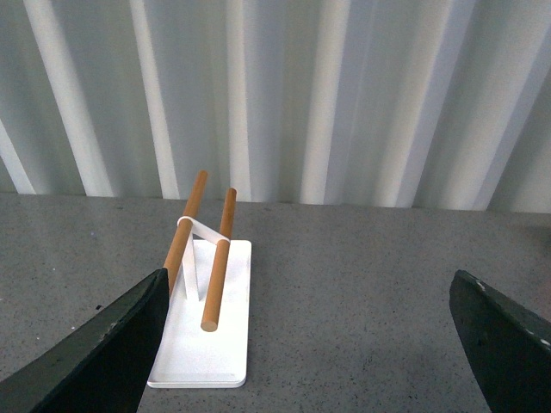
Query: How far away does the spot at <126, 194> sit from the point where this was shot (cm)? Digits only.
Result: 72.1
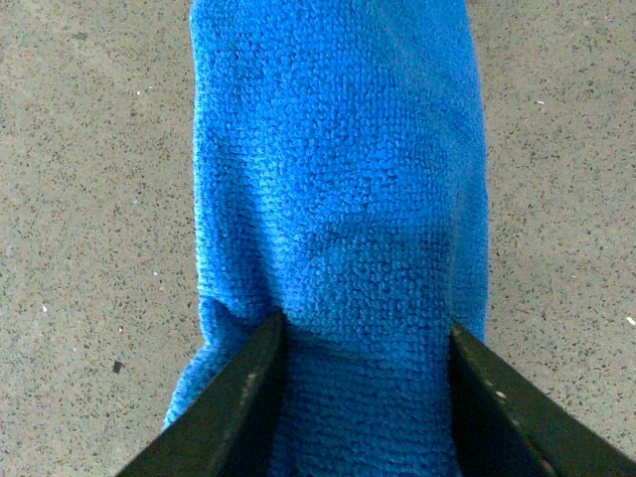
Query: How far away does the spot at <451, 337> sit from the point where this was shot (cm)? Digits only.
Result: 8.5
